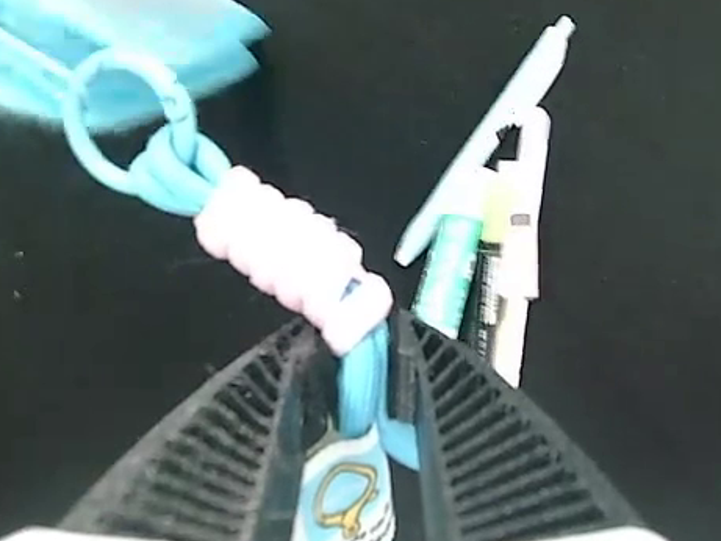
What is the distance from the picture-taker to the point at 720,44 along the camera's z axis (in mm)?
342

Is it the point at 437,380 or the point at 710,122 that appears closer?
the point at 437,380

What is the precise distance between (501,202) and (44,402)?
0.201 metres

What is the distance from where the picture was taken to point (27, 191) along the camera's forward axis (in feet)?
0.978

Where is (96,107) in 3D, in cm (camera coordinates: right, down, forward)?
(-10.9, -6.8, 29.8)

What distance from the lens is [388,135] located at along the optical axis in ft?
1.044

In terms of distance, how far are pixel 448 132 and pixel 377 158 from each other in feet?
0.117

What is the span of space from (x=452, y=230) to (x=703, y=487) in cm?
16.7

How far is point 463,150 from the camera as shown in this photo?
321 millimetres

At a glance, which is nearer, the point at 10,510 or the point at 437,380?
the point at 437,380

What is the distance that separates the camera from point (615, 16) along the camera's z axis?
337 mm

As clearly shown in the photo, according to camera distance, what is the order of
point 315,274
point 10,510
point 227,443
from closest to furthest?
point 227,443 → point 315,274 → point 10,510

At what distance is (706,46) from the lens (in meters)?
0.341

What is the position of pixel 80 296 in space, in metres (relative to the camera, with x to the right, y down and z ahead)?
(-0.113, 0.010, 0.298)

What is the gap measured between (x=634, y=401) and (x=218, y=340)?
0.188 meters

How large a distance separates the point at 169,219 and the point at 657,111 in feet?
0.767

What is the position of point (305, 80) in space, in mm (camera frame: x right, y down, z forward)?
(-25, -85, 316)

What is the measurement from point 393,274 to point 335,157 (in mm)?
58

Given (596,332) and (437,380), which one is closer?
(437,380)

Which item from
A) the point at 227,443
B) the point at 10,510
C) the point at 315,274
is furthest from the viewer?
the point at 10,510

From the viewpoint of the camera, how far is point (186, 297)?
302 mm

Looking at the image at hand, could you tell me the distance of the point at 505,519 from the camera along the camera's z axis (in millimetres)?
87

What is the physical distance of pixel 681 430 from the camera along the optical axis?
12.73 inches
